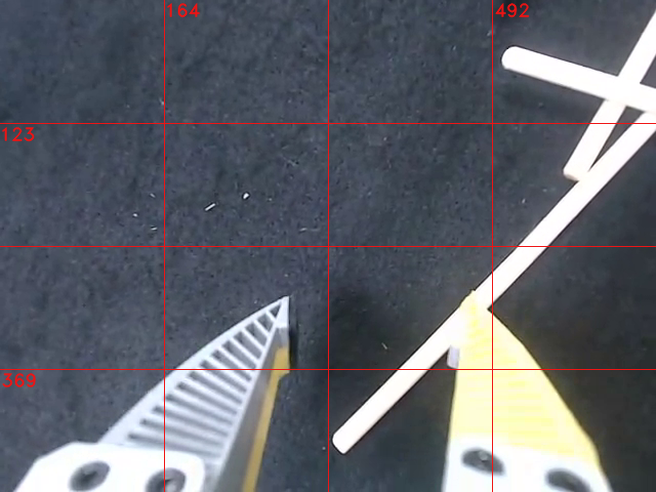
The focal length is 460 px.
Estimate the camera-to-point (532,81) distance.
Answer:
13.8 cm.
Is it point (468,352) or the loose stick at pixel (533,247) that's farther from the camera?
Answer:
The loose stick at pixel (533,247).
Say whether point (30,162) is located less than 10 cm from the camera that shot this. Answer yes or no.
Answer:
No.
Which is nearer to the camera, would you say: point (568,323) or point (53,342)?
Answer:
Point (568,323).
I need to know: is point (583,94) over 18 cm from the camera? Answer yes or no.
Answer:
No.
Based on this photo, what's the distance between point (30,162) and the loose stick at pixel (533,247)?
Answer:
16.2 cm.
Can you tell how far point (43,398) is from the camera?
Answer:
14.9 cm.
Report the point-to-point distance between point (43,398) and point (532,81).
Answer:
17.9 cm.
